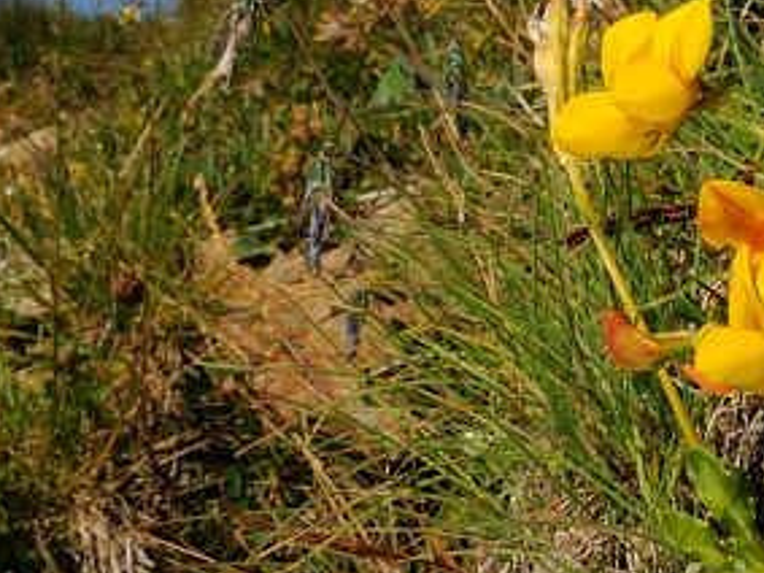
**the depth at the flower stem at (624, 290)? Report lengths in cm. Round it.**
15cm

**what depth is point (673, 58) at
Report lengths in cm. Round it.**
15cm

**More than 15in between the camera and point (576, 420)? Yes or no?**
no

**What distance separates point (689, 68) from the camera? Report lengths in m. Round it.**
0.14m

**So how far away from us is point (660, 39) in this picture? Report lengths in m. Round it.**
0.15m

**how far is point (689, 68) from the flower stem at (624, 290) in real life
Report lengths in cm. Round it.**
2cm

